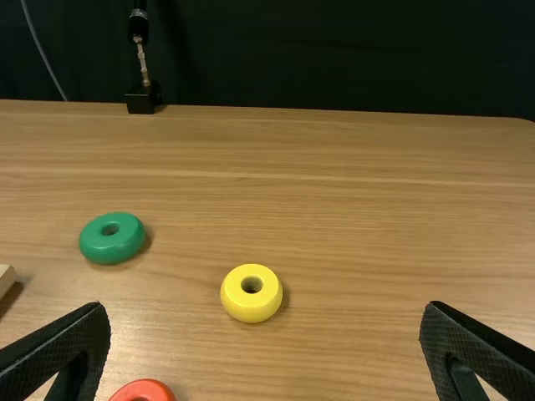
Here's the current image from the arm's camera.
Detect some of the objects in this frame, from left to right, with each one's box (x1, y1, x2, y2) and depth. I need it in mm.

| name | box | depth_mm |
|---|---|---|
| green ring | [79, 212, 145, 265] | 292 |
| yellow ring | [221, 264, 283, 323] | 246 |

